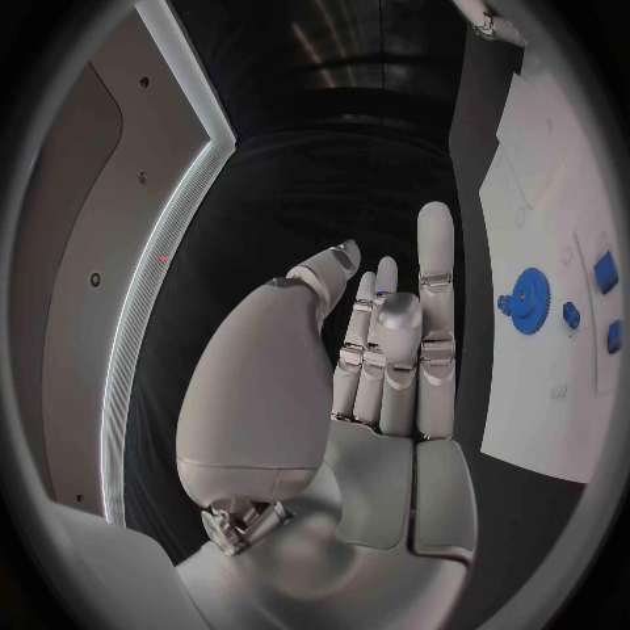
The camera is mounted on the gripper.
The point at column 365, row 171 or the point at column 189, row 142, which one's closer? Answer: The point at column 365, row 171.
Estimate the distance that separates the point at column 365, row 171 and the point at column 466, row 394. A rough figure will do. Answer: 0.72 meters.
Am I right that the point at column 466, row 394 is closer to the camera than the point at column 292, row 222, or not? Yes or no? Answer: Yes.
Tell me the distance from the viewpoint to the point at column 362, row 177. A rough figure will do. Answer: 0.63 meters.
